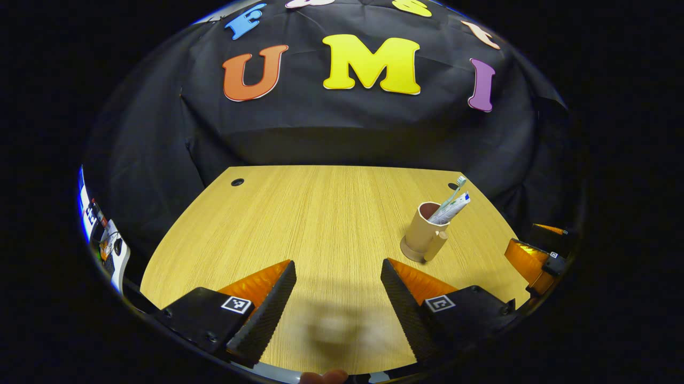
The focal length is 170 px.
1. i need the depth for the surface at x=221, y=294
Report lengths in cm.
6.5 centimetres.
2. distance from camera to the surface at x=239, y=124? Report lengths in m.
0.545 metres.
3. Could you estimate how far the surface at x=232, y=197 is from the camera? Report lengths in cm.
49.5 centimetres.
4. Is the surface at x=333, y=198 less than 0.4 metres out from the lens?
No.
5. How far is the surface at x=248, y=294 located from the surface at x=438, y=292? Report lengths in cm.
12.0 centimetres.
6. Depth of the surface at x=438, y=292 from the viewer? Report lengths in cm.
7.9 centimetres.
